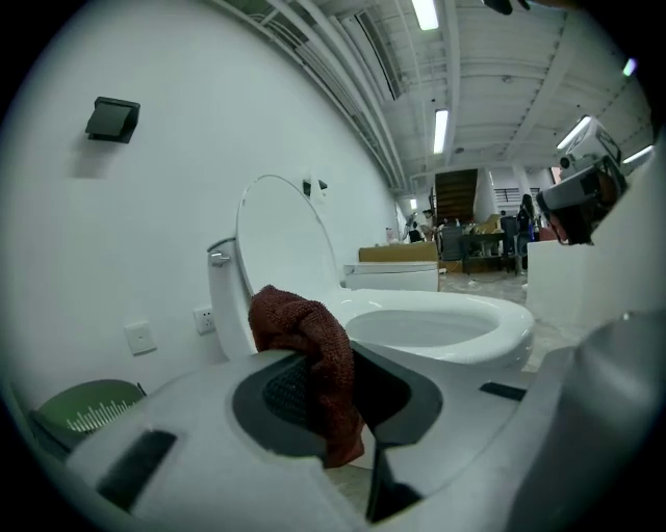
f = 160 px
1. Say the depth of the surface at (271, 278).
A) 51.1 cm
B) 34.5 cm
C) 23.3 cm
B)
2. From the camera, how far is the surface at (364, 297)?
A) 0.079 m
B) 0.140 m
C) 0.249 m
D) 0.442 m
D)
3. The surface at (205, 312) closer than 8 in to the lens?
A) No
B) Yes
A)
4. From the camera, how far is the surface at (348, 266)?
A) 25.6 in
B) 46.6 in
B)
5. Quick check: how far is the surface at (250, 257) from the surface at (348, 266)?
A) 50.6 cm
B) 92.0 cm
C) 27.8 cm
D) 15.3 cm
B)
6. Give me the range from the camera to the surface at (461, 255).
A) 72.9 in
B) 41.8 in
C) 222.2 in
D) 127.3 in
D)
